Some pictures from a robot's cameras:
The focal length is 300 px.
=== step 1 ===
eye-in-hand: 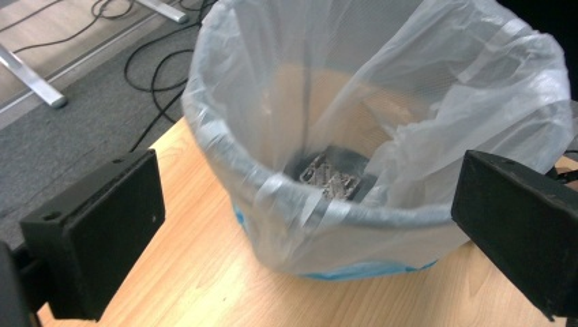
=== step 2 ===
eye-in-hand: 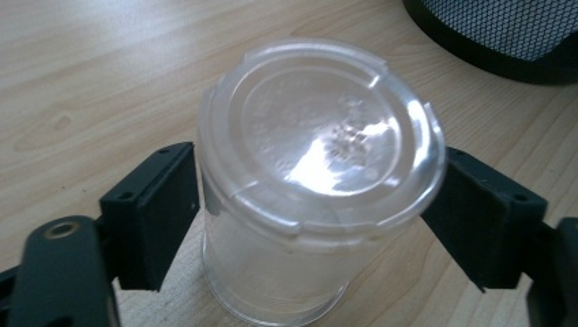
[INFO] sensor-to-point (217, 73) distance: 0.190m.
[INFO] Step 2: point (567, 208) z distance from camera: 0.168m.
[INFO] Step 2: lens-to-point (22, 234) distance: 0.128m.
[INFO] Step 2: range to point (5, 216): 0.131m.
